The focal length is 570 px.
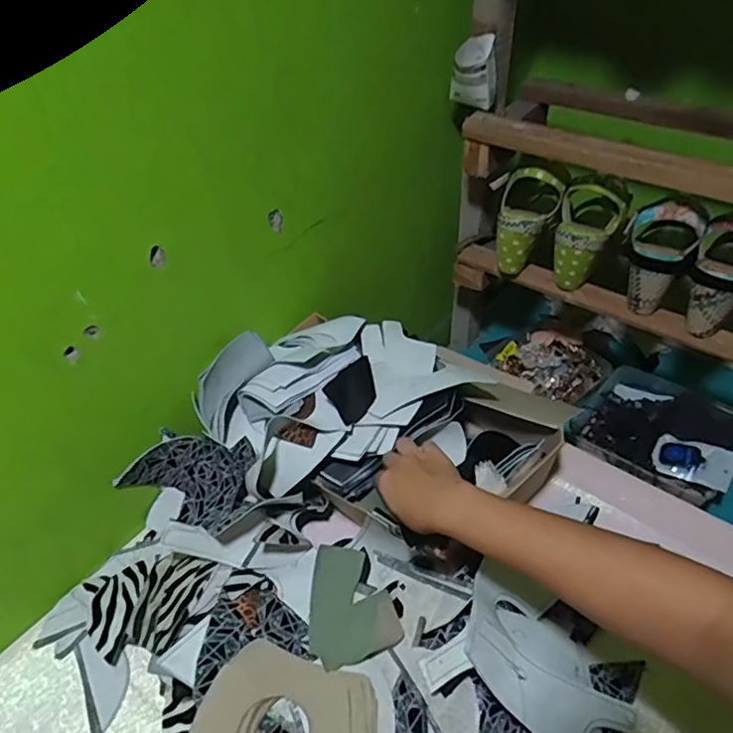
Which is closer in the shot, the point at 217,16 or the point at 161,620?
the point at 217,16

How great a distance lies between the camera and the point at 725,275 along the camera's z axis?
658 mm

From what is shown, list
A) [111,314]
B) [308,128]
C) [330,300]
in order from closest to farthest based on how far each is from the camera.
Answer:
[111,314] → [308,128] → [330,300]

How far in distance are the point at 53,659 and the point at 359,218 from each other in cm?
64.7

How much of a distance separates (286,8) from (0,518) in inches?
21.67

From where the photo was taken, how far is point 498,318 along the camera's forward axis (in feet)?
3.98

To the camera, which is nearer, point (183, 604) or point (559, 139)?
point (183, 604)

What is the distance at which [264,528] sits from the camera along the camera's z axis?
0.60 metres

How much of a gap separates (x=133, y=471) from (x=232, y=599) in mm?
177

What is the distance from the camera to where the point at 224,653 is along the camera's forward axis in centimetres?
53.1

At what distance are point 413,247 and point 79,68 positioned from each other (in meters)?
0.59

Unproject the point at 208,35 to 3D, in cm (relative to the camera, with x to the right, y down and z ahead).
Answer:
(-13.7, -28.6, 49.2)

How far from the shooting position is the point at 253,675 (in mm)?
513

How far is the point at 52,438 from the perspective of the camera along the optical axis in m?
0.56

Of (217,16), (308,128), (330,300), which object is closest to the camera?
(217,16)

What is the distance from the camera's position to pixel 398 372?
2.119 feet

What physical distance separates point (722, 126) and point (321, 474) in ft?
2.15

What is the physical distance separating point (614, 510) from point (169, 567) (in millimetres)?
506

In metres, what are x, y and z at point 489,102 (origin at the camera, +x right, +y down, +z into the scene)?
(0.164, -0.352, 0.761)

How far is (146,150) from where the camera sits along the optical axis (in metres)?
0.51

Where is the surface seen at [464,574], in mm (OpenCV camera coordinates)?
(95, 201, 552)

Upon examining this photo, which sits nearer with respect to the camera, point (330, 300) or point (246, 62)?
point (246, 62)

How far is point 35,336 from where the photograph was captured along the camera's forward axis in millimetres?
529
